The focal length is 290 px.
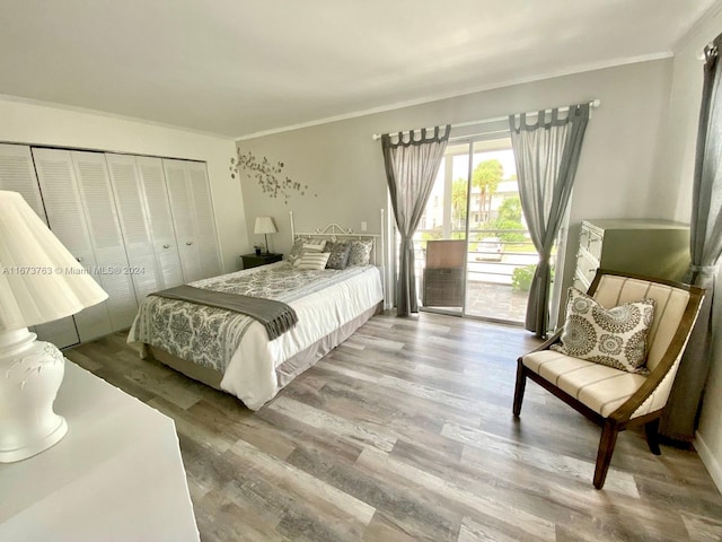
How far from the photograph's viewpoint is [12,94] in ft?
8.43

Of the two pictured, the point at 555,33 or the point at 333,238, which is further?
the point at 333,238

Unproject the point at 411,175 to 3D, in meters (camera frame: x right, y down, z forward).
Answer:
(0.57, -1.08, 3.28)

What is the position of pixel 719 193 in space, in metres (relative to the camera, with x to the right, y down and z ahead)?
(1.80, -0.39, 1.46)

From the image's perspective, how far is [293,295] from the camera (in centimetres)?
248

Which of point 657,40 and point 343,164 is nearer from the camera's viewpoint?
point 657,40

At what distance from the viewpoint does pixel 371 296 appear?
3.43 meters

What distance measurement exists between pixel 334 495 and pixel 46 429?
119 cm

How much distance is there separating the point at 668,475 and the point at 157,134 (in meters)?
5.42

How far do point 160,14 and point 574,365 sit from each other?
10.2 ft

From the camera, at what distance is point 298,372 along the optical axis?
2.42 m

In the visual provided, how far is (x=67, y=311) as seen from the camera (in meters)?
0.73

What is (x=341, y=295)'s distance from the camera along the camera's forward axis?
285cm

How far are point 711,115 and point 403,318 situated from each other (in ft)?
9.21

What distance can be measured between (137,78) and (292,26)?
156 cm

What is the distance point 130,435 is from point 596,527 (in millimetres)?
1852

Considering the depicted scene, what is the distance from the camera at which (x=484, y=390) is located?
7.11 feet

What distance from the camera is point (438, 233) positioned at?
381cm

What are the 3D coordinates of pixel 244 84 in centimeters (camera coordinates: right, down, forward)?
(-105, -167, 259)

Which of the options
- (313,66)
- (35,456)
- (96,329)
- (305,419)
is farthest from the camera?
(96,329)

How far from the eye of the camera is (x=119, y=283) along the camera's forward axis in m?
3.43

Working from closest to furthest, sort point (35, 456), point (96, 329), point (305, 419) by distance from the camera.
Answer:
point (35, 456) → point (305, 419) → point (96, 329)
